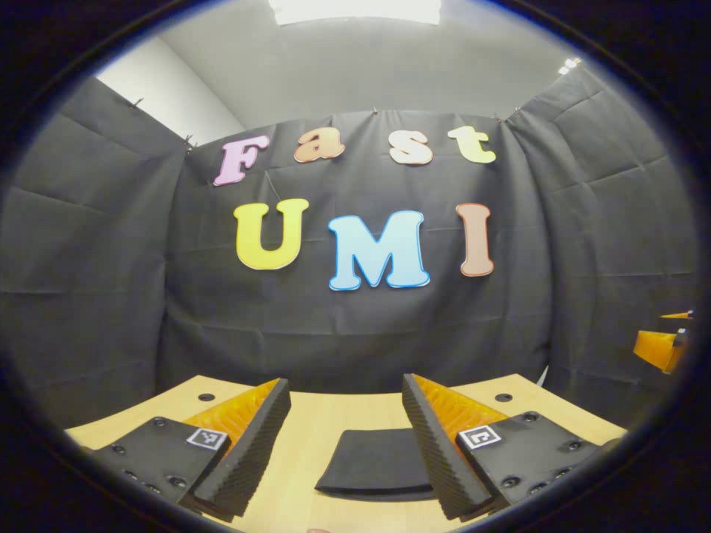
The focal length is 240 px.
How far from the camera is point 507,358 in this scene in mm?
779

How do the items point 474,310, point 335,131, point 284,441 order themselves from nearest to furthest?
point 284,441 → point 474,310 → point 335,131

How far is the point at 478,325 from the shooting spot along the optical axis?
81.5 centimetres

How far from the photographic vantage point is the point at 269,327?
0.916 meters

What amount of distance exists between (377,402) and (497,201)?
1011mm

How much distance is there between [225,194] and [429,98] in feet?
7.821

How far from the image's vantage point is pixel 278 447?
33.3cm

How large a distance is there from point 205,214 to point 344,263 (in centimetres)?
85.9

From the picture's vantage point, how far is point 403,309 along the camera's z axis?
835 mm

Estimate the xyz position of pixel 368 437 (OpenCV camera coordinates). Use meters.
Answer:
(0.034, 0.434, 0.402)

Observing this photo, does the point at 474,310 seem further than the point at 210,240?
No

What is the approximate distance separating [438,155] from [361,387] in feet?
3.935

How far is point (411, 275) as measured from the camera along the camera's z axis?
2.791ft

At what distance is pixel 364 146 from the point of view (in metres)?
0.992

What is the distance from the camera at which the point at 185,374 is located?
0.969m

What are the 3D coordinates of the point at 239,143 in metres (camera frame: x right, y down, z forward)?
(-0.694, -0.862, 1.140)

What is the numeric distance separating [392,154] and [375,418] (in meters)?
1.147

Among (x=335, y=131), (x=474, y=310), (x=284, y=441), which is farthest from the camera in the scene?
(x=335, y=131)

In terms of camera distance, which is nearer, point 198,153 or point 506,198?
point 506,198

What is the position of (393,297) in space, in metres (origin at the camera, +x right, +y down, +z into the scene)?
(0.139, 0.126, 0.848)

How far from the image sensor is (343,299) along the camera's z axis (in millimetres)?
879

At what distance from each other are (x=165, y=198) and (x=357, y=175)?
1.212m
